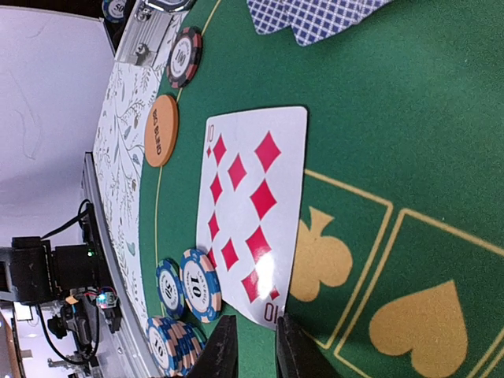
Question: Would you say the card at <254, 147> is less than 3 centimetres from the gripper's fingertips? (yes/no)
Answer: no

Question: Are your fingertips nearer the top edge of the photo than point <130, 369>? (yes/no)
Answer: yes

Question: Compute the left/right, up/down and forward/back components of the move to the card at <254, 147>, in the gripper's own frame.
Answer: 0.1 centimetres to the left / 5.7 centimetres up / 3.9 centimetres forward

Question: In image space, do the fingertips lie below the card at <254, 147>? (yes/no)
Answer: yes

